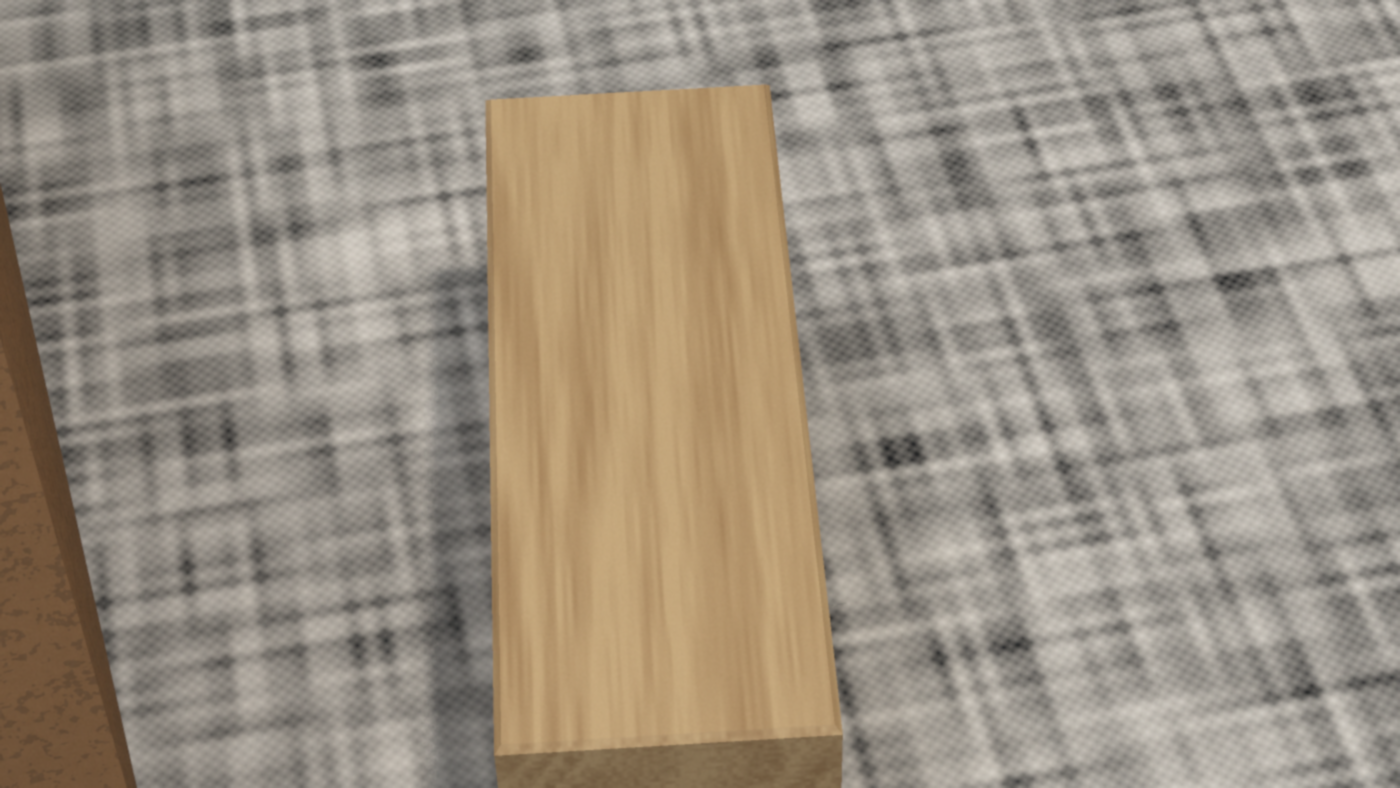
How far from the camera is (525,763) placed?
1.584ft

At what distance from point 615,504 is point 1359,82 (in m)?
0.272

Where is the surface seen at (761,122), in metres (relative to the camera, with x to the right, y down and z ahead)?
(0.012, -0.053, 0.582)

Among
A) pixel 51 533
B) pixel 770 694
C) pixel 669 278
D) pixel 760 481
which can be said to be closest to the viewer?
pixel 51 533

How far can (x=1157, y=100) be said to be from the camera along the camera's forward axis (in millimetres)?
701

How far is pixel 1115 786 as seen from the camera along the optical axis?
1.862 feet

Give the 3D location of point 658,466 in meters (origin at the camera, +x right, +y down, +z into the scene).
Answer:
(-0.007, 0.013, 0.521)

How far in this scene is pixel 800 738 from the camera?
482 millimetres

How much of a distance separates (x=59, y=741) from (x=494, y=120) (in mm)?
162

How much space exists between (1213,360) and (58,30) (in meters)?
0.294

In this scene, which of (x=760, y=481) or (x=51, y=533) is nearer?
(x=51, y=533)

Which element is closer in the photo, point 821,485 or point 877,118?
point 821,485

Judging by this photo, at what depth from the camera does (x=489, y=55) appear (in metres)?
0.717

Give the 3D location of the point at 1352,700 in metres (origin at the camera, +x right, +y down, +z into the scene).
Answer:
(0.128, 0.060, 0.580)

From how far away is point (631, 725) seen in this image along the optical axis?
0.483 m

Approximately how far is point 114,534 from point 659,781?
176 mm

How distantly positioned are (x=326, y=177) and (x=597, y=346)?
6.62 inches

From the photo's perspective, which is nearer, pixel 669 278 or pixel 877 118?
pixel 669 278

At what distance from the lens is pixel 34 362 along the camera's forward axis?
589 mm

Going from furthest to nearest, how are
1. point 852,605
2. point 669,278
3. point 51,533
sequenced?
point 852,605
point 669,278
point 51,533

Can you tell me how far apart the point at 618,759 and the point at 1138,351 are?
0.680 ft

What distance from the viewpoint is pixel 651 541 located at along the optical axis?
1.671ft

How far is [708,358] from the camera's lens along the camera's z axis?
1.767 ft
